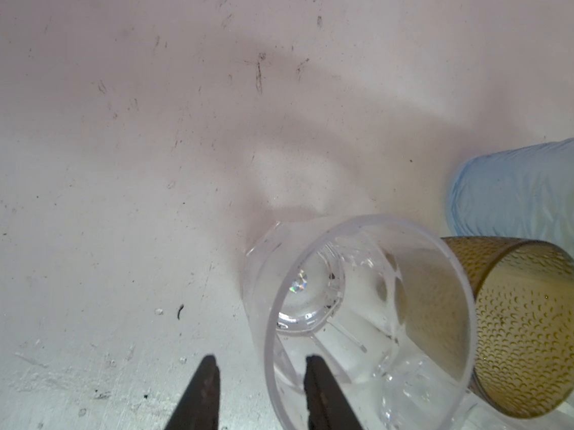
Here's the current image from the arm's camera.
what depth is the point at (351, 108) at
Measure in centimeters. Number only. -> 21.7
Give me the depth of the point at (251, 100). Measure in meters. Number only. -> 0.196
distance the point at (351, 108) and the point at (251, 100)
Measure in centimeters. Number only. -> 6.5
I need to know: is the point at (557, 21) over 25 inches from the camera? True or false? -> False.
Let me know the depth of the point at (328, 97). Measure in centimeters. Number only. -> 21.1
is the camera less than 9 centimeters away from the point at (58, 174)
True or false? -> False.
